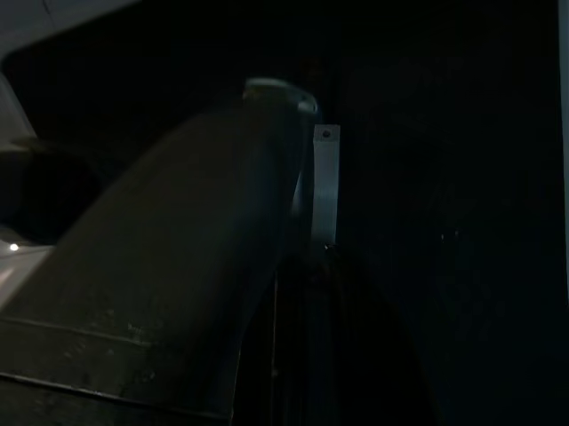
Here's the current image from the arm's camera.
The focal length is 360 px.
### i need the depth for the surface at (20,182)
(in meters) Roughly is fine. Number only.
0.26

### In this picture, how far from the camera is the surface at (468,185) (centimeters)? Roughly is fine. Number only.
54

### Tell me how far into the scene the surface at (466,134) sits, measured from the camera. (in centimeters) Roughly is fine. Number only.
52

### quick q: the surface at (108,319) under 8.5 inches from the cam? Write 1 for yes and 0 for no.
1

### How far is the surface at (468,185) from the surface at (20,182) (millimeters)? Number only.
550

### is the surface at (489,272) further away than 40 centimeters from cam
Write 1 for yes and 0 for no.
1

